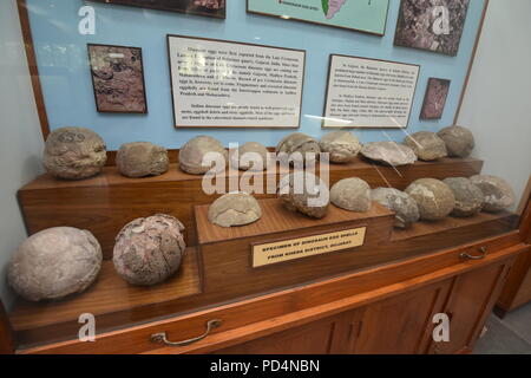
[INFO] physical length of the photo of rock outcrop at (118, 78): 19.5 centimetres
[INFO] the wooden drawer at (290, 306) maximum length: 135.3 centimetres
[INFO] the fossilized egg at (149, 249) measured width: 15.3 centimetres
[INFO] far object the photo of rock outcrop at (118, 78) vs the fossilized egg at (149, 249): The photo of rock outcrop
